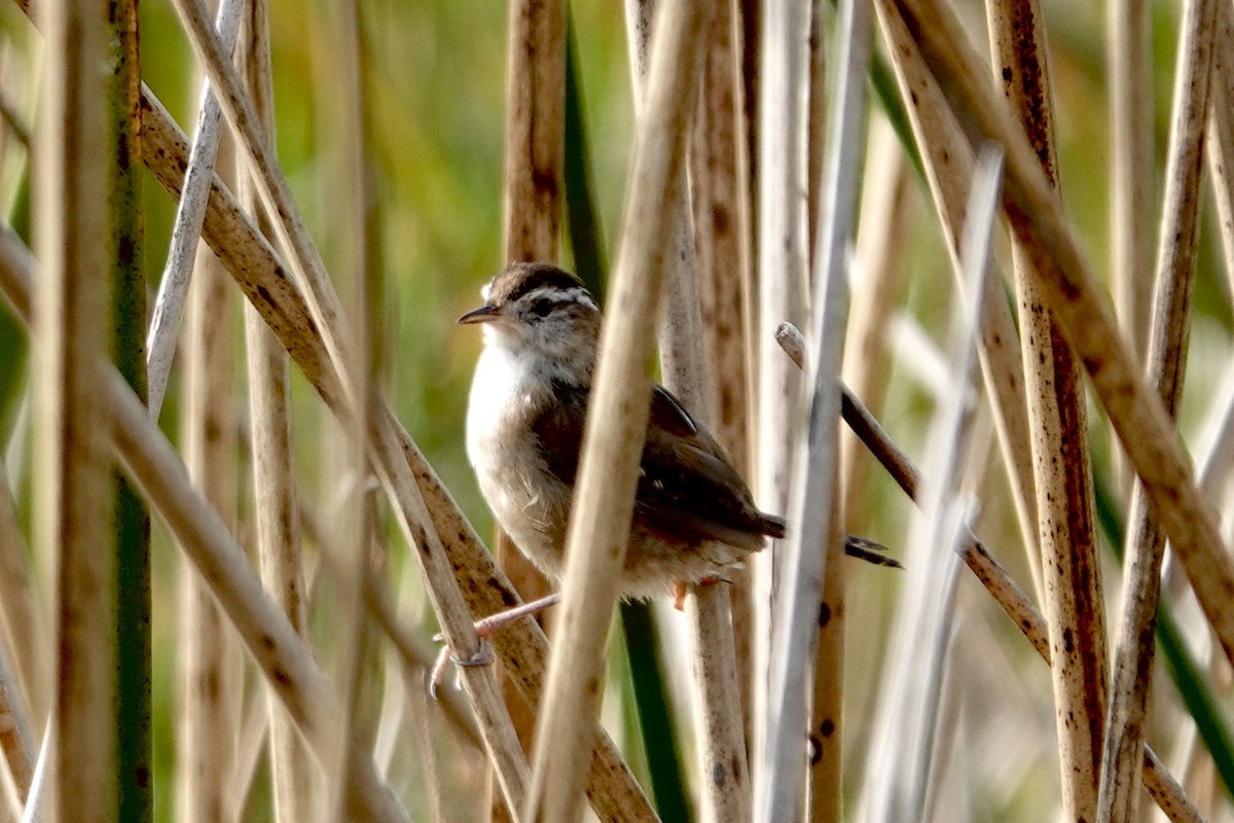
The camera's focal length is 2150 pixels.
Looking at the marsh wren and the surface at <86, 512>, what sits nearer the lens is the surface at <86, 512>.
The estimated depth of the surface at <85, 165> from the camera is 25.1 cm.
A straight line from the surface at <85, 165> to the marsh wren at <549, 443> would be 19.5 cm long.
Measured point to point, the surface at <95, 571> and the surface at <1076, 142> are 37.4 cm apart.
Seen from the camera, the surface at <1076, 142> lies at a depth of 56.8 cm.
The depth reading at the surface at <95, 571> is 25.5 cm.
